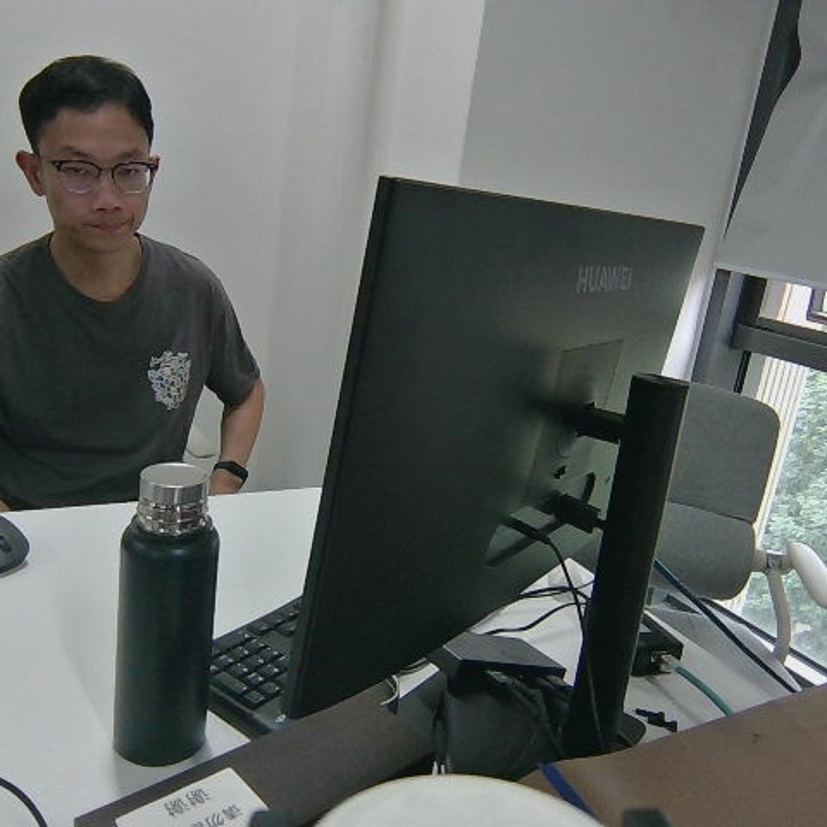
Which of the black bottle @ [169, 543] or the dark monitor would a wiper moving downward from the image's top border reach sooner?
the dark monitor
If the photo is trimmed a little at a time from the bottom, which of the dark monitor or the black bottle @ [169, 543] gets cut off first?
the black bottle
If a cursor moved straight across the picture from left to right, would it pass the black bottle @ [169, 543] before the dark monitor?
yes
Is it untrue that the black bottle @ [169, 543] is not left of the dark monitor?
yes
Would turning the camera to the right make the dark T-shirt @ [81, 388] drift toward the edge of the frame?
yes
